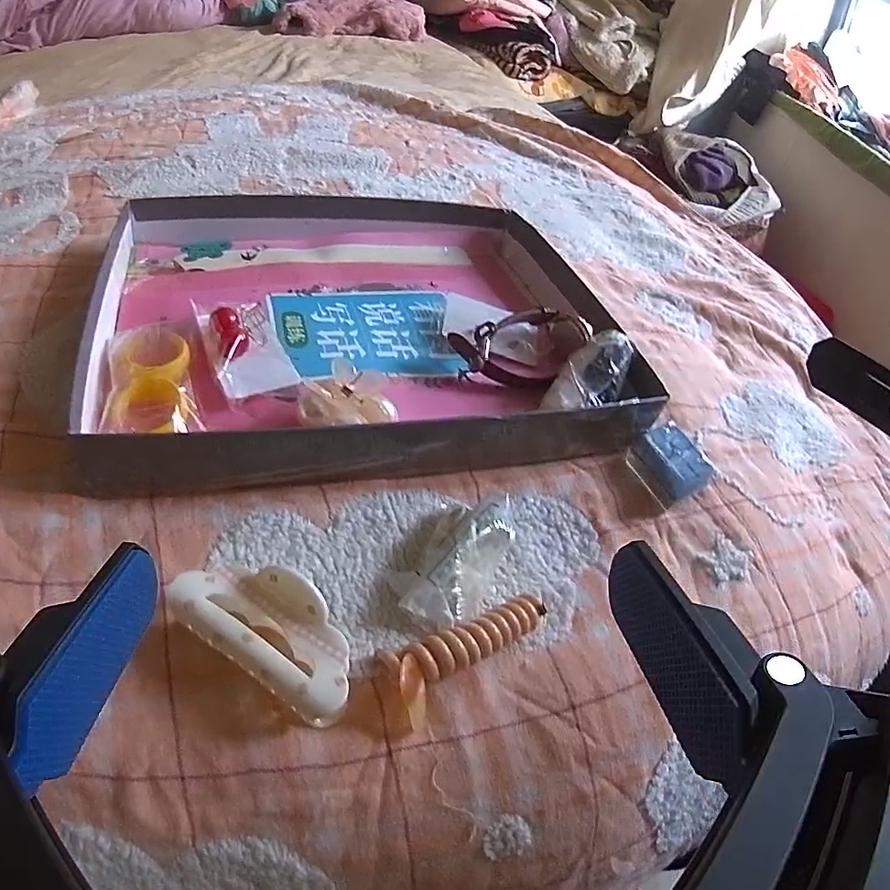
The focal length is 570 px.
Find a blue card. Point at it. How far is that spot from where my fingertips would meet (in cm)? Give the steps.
Where the fingertips would meet: at (378, 546), depth ≈ 13.1 cm
Blue card: at (382, 331), depth ≈ 33.6 cm
Forward = object depth − fingertip depth = 33.6 − 13.1 = 20.5 cm
Right of the fingertips ≈ 0.2 cm
Down from the fingertips ≈ -7.5 cm
Total distance = √(forward² + right² + down²) = √(20.5² + 0.2² + (-7.5)²) = 21.8 cm
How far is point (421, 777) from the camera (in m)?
0.173
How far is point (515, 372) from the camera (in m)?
0.333
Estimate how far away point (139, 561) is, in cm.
10.0
